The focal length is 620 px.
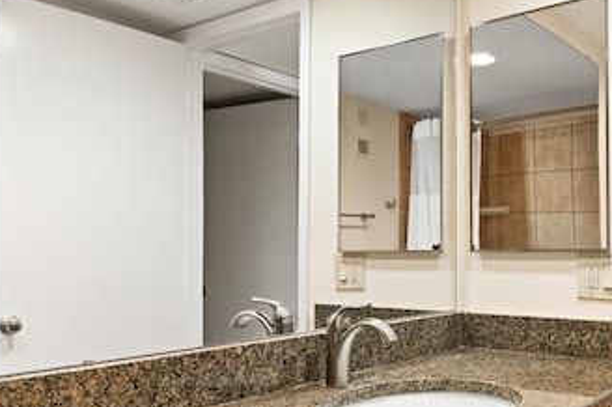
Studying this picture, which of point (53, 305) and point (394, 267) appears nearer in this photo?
point (53, 305)

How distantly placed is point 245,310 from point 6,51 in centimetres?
61

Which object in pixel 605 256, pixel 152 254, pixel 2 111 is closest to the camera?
pixel 2 111

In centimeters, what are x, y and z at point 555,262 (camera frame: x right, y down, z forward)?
(70, 16, 166)

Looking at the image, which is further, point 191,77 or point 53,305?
point 191,77

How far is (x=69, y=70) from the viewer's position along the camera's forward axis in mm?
1138

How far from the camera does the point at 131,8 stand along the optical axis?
123 cm

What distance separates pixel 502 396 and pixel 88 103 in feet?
3.23

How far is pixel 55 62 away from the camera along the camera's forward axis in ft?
3.67

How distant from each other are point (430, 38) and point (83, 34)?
1063 millimetres

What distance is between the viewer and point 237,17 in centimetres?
139

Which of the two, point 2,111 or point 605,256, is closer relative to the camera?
point 2,111

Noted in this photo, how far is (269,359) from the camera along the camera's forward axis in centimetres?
130

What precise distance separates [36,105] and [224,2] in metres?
0.46

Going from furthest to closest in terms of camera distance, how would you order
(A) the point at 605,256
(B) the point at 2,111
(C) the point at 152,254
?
1. (A) the point at 605,256
2. (C) the point at 152,254
3. (B) the point at 2,111

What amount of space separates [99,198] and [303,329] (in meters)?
0.53

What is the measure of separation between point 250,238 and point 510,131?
0.88m

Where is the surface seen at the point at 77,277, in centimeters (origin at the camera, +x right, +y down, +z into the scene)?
(-37, 13, 111)

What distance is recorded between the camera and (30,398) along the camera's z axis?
957mm

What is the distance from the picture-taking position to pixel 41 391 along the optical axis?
0.97 metres

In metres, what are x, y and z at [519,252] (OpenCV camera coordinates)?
(0.62, 0.14, 1.75)

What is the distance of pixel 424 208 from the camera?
6.09 feet

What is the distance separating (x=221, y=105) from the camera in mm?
1344
